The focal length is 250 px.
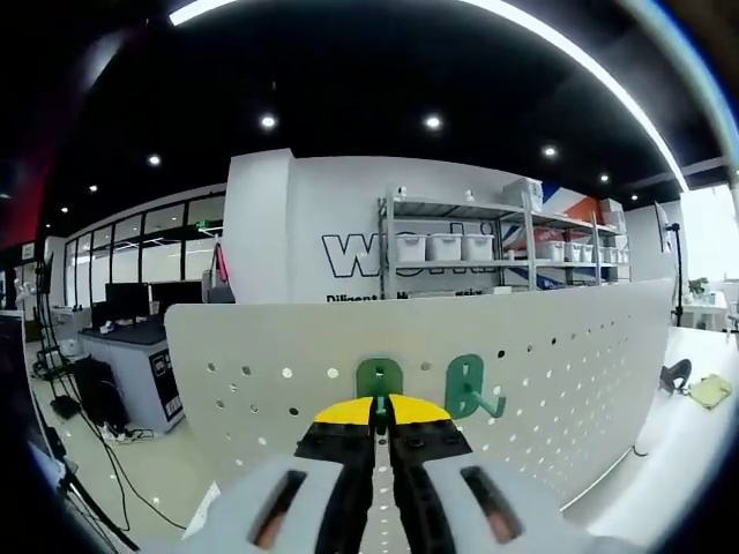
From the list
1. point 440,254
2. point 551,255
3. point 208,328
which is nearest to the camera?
point 208,328

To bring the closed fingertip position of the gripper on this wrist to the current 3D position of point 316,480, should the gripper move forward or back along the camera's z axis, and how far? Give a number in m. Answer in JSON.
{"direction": "back", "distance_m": 0.079}

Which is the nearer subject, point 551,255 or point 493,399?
point 493,399

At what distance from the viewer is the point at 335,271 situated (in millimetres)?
2528

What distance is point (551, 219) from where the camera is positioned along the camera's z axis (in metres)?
2.371

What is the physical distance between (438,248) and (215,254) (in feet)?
6.880

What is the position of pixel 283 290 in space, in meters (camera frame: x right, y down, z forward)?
(-0.876, 0.074, 2.205)

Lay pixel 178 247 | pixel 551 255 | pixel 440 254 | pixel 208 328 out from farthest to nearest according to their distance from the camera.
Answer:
pixel 178 247 → pixel 551 255 → pixel 440 254 → pixel 208 328

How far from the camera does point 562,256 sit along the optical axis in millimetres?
2284

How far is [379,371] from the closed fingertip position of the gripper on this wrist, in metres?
0.005

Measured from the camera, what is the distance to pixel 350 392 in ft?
0.414

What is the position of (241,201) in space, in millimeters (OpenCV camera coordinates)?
(-1379, -835, 2148)

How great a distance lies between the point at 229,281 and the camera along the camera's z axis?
2113mm

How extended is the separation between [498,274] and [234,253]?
294.7 centimetres

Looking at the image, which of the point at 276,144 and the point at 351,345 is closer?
the point at 351,345

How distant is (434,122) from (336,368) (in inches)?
105.29

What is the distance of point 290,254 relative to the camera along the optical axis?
2466 millimetres

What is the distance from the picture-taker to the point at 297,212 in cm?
248.1

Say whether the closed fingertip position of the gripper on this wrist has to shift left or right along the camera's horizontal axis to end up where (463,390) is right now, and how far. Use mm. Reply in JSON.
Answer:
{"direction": "right", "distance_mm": 57}

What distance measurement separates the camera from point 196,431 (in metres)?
0.116

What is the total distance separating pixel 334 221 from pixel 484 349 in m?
2.543

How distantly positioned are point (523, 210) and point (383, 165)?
1646mm

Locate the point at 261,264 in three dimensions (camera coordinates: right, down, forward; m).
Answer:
(-1.101, -0.169, 2.172)

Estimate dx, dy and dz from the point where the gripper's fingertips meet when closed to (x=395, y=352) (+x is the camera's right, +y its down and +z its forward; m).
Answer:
(0.013, -0.012, 0.004)

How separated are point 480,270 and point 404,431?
2882mm

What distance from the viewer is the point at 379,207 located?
2.577 m
